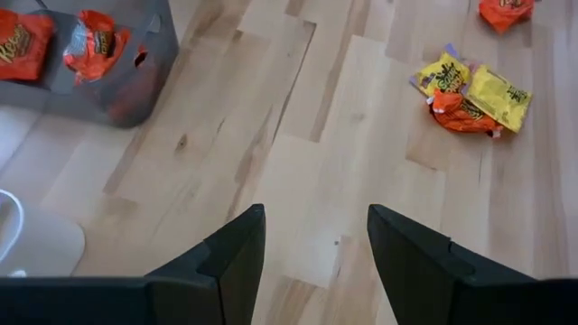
Operator: To open up the sideways distance to the orange candy packet at (458, 116), should the arm shift left or right as seen by the wrist camera?
[a] right
[b] left
Robot: [b] left
Operator: Which side should I shove the orange candy packet at (458, 116) from, right or left, so it slides out of the frame across the closer side edge?
[a] right
[b] left
Robot: [b] left
